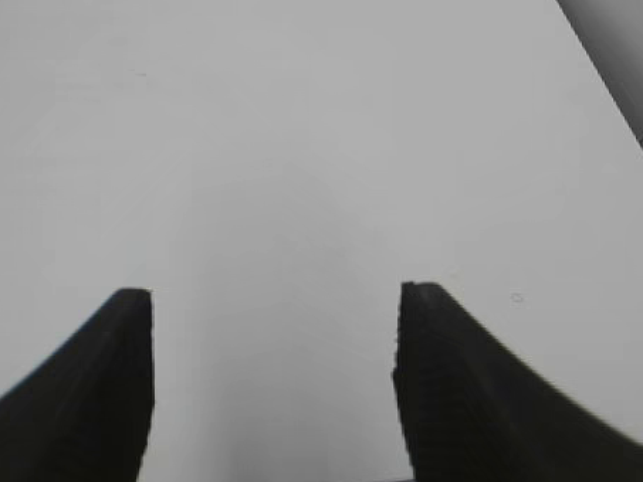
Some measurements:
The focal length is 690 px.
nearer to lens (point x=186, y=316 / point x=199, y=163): Point x=186, y=316.
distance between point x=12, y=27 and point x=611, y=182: 42.2 centimetres.
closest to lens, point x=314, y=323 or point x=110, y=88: Point x=314, y=323.
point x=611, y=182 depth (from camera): 45.4 centimetres.
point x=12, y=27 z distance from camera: 48.2 centimetres.
